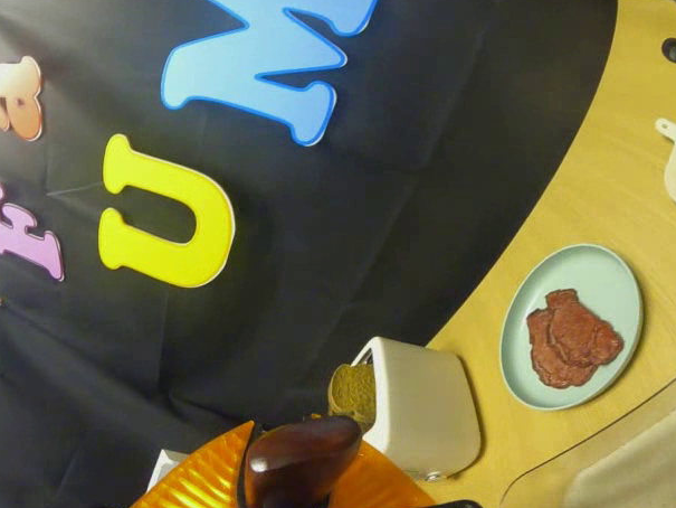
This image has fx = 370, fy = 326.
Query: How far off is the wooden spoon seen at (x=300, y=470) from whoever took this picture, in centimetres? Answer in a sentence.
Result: The wooden spoon seen at (x=300, y=470) is at a depth of 8 cm.
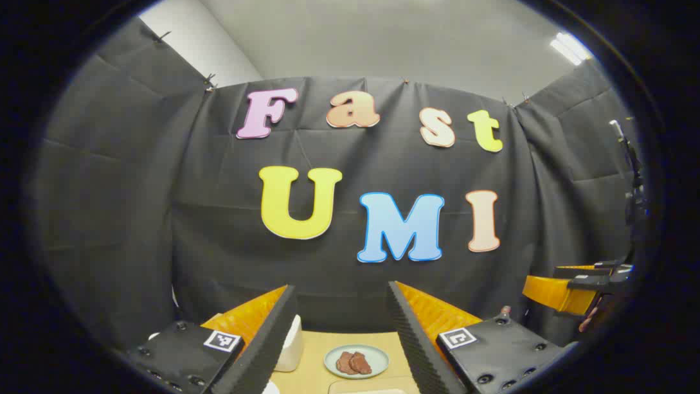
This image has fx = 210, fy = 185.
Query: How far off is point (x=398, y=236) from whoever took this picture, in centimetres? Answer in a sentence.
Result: Point (x=398, y=236) is at a depth of 79 cm.
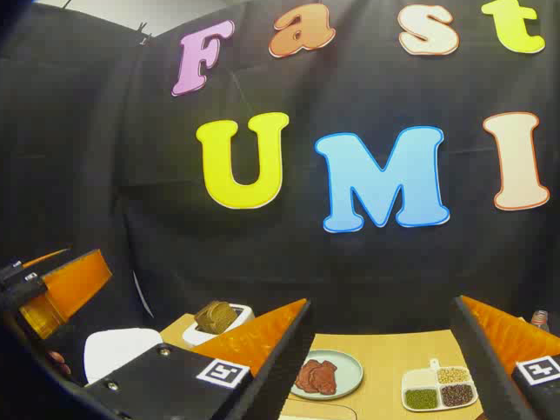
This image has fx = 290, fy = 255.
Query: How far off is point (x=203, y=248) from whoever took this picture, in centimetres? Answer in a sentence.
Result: Point (x=203, y=248) is at a depth of 93 cm.
